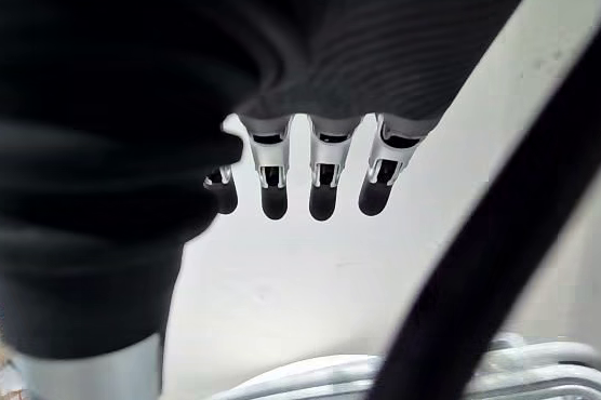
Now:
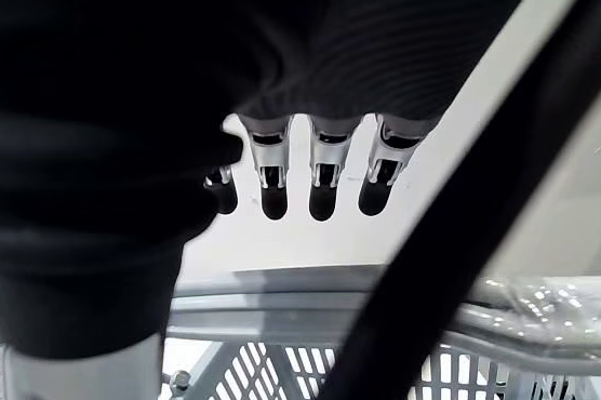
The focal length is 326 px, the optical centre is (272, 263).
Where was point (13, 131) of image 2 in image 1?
on the gripper
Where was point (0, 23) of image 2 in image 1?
on the gripper
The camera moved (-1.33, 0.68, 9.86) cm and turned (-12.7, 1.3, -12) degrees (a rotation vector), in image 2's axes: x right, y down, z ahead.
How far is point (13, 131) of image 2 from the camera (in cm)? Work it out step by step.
Same point in image 1: it moves with the camera, so can't triangulate
Depth by eye: about 5.3 cm
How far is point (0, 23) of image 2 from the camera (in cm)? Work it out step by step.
Same point in image 1: it moves with the camera, so can't triangulate
Depth by eye: about 4.3 cm
